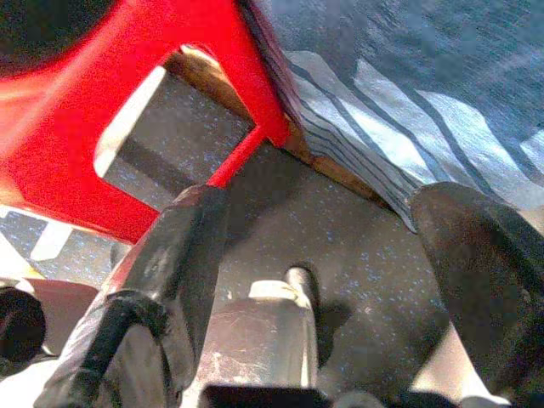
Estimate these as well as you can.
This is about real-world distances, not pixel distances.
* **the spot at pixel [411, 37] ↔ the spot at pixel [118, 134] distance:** 58.4 centimetres
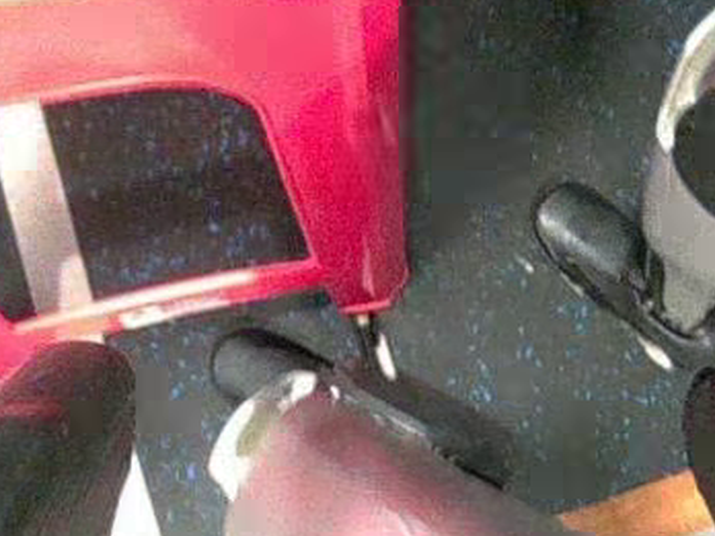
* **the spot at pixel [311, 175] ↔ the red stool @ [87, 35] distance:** 14.0 centimetres
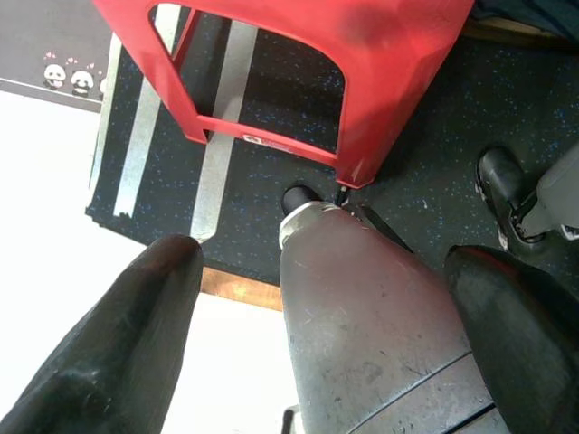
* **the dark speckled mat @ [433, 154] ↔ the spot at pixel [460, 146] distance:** 4.6 centimetres
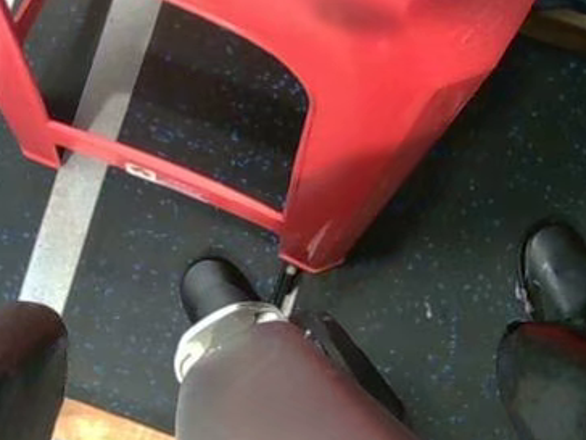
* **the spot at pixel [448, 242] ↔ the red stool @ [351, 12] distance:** 45.2 centimetres
